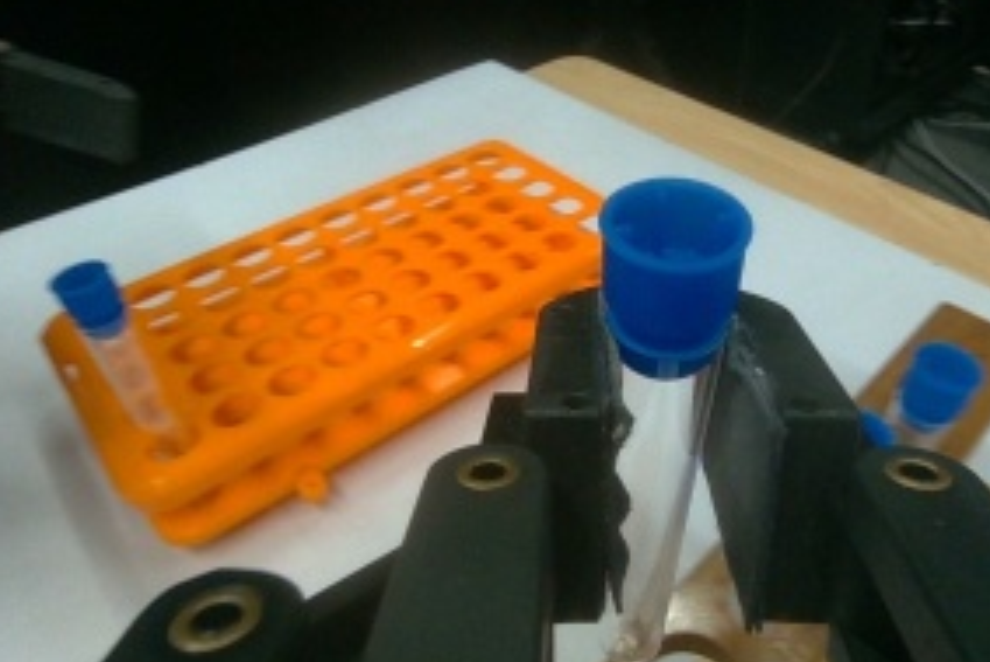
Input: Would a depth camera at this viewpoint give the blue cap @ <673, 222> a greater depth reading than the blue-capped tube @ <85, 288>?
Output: no
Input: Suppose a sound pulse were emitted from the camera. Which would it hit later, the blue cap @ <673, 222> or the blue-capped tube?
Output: the blue-capped tube
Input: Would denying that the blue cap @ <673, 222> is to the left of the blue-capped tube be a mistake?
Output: no
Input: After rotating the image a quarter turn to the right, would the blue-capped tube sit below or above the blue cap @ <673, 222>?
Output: above
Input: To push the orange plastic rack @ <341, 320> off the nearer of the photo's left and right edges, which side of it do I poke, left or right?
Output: right
